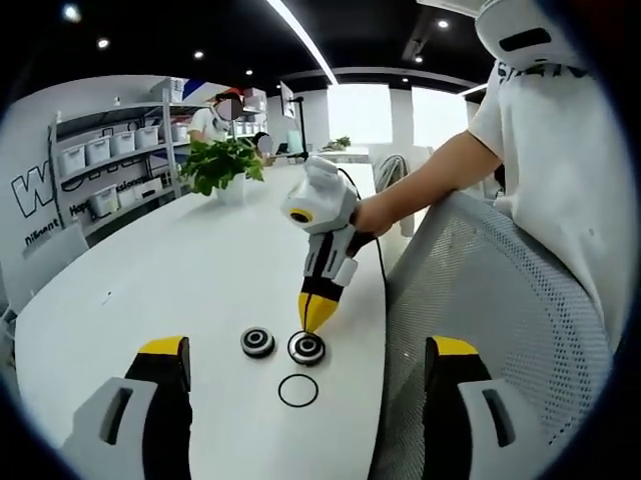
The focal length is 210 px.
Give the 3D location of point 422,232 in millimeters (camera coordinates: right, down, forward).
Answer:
(171, -20, 315)

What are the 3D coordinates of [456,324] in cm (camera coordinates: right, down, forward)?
(15.5, 8.9, 18.7)

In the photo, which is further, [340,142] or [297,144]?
[340,142]

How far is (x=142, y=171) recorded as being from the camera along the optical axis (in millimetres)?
1987

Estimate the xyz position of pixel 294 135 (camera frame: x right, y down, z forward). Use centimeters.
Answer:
(-22.6, -113.8, 200.0)

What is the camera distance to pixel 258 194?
0.964 meters

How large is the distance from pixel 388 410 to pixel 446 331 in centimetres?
11.2

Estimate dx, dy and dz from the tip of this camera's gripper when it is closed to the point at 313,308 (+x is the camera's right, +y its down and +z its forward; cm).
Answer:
(-0.7, 1.3, 11.6)

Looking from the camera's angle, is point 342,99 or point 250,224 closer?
point 250,224

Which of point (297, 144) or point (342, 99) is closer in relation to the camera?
point (297, 144)

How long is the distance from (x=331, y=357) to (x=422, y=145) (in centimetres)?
615.7

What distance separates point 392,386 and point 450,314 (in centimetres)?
10.9

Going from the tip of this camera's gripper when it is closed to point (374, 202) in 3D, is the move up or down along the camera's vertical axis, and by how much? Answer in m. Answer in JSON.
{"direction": "up", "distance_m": 0.115}

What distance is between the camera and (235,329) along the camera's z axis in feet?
0.898

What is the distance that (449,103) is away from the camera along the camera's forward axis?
13.364 feet

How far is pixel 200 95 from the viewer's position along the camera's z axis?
2687 mm

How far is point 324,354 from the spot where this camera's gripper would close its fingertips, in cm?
13.1

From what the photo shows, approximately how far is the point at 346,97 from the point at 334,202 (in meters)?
6.039

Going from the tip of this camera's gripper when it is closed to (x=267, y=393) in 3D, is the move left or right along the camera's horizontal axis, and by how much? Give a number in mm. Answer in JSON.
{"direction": "left", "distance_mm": 58}

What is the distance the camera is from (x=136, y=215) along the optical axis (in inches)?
75.37

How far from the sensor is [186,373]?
7.5cm

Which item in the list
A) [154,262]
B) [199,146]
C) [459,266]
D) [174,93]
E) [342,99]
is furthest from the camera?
[342,99]

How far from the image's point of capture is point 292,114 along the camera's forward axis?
199.5cm

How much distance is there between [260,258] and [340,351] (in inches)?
10.88

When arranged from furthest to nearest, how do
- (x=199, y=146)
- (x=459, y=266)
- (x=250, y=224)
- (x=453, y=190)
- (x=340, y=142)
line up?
(x=340, y=142) > (x=199, y=146) > (x=250, y=224) > (x=453, y=190) > (x=459, y=266)

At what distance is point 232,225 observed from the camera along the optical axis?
24.83 inches
